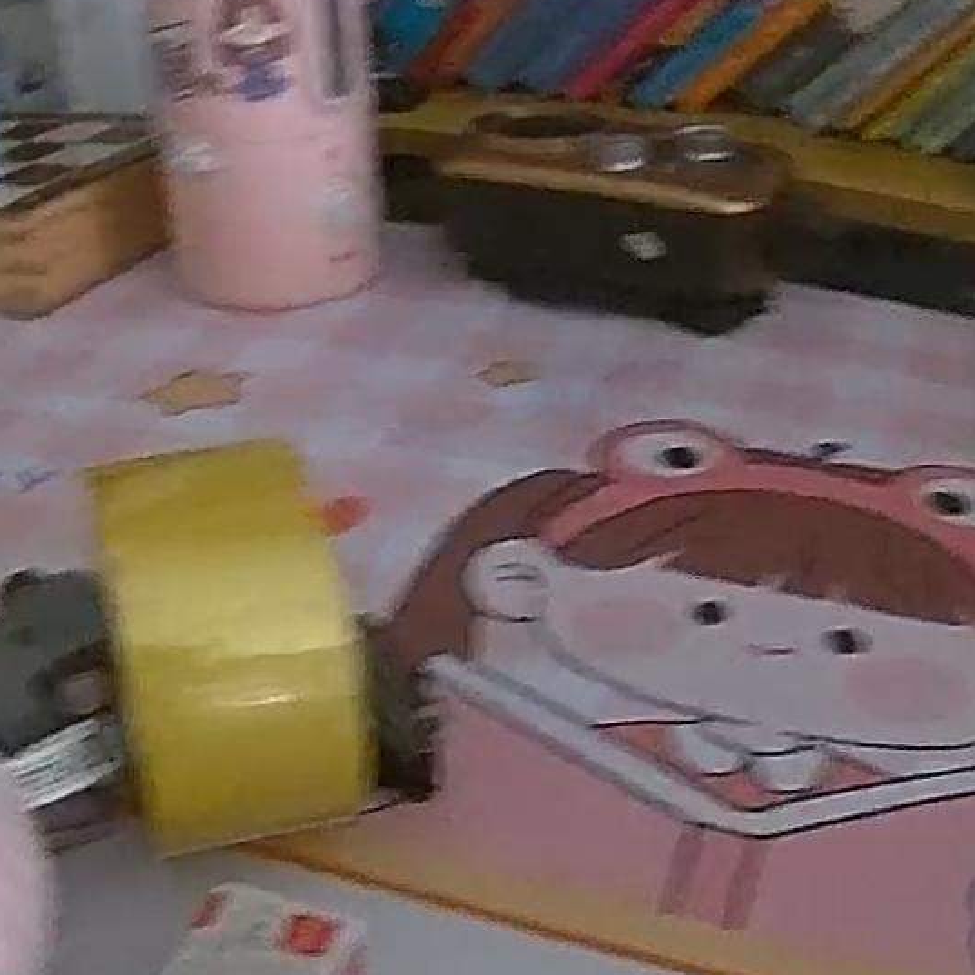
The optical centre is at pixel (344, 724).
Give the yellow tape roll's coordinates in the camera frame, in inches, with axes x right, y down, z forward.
-0.6, -0.3, 9.8

